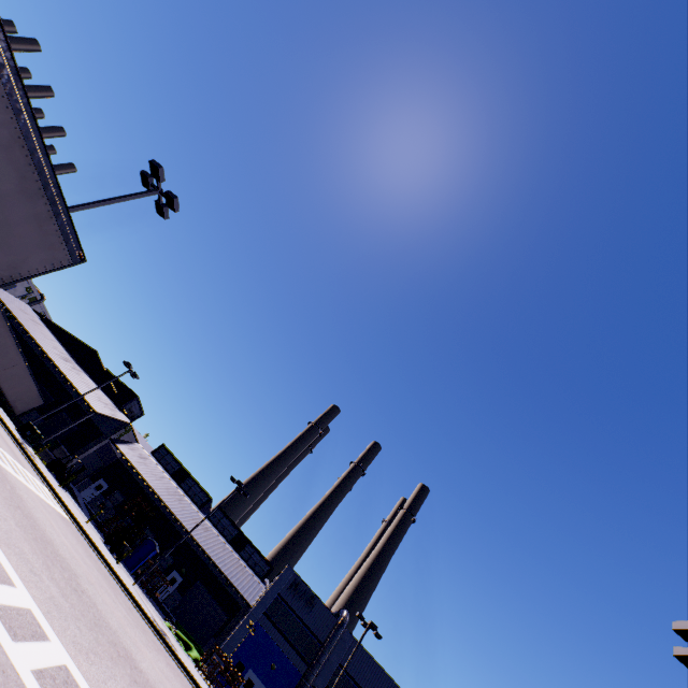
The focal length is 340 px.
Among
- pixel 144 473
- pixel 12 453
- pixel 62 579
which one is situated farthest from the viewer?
pixel 144 473

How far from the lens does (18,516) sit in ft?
38.7

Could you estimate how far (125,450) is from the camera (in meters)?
39.8

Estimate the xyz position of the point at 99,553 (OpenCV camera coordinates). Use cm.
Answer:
(-1585, 1355, 2230)

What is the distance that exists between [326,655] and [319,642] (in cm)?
153

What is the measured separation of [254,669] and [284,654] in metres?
2.69

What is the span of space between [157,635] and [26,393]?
102 ft

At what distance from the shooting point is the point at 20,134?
185 inches

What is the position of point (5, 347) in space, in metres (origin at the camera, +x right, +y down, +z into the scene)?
(-31.82, 0.35, 32.38)

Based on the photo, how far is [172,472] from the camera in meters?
47.3

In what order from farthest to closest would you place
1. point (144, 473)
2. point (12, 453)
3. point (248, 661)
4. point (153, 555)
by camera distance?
point (144, 473)
point (153, 555)
point (248, 661)
point (12, 453)

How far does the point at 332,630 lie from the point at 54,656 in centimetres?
3301

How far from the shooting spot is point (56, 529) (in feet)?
53.1

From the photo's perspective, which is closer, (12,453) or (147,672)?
(147,672)

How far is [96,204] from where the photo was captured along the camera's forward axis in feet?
44.3

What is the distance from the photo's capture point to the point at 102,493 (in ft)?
134

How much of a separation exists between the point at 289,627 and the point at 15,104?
40.8 m

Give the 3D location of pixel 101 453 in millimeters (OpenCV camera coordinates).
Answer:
(-28474, 12816, 40406)

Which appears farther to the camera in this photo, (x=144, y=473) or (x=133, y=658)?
(x=144, y=473)

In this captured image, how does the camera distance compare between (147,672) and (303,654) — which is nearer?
(147,672)

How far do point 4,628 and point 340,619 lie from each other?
1373 inches

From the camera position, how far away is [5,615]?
6.25 m

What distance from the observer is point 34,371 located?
4188 centimetres
